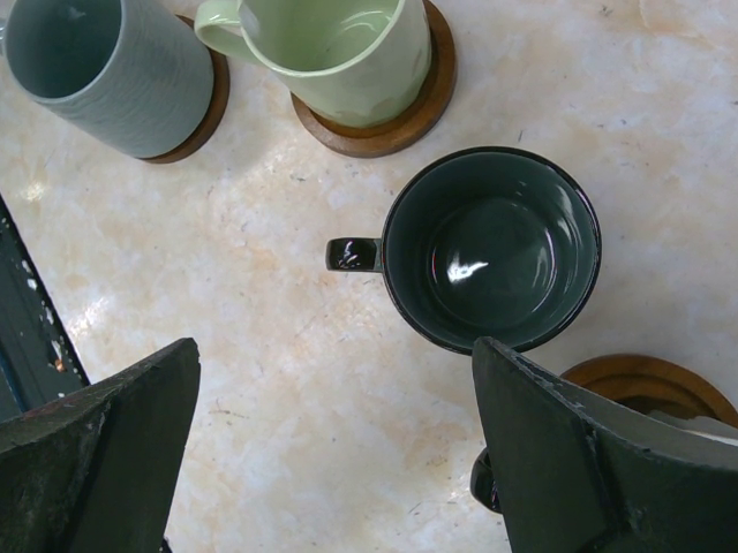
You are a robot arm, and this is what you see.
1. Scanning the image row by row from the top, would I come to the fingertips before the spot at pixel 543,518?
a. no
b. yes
b.
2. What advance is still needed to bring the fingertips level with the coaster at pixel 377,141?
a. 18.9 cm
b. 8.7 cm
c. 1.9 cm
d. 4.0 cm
a.
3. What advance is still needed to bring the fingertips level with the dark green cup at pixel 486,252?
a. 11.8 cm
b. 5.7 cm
a.
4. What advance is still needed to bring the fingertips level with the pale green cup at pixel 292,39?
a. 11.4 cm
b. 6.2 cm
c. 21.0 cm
c.
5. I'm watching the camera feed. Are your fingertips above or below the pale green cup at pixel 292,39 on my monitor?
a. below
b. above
a.
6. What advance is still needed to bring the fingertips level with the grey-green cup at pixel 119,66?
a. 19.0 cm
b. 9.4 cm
a.
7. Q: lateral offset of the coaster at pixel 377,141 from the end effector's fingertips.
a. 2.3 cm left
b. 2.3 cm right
b.
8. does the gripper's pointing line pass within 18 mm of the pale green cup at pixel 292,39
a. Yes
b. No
b.
